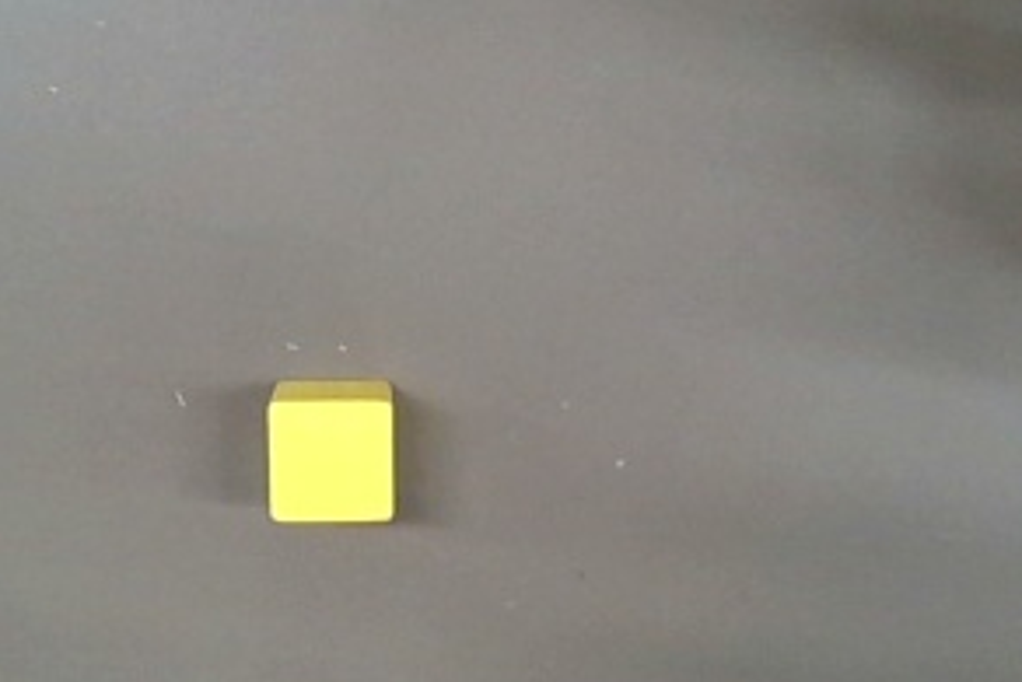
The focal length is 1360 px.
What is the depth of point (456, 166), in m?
0.577
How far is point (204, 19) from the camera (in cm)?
57.2
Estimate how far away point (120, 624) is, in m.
0.601
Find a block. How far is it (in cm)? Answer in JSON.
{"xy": [330, 456], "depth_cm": 54.1}
